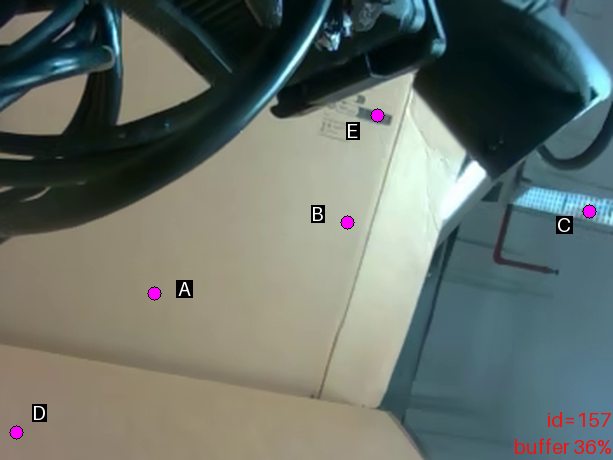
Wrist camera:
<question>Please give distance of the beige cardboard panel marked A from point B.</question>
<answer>372 millimeters.</answer>
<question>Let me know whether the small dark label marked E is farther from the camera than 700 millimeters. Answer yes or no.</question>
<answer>Yes.</answer>
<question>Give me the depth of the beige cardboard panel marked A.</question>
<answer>999 millimeters.</answer>
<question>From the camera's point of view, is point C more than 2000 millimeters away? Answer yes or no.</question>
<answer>Yes.</answer>
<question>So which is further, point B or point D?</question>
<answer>Point B.</answer>
